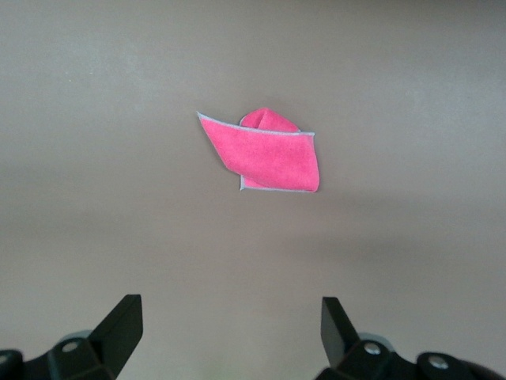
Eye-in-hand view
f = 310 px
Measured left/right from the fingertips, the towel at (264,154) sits 1.2 inches right.
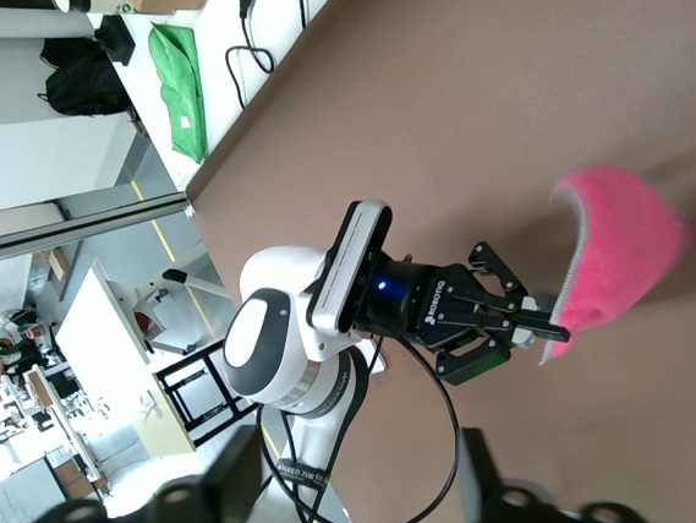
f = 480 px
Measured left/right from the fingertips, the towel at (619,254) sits 7.8 inches right.
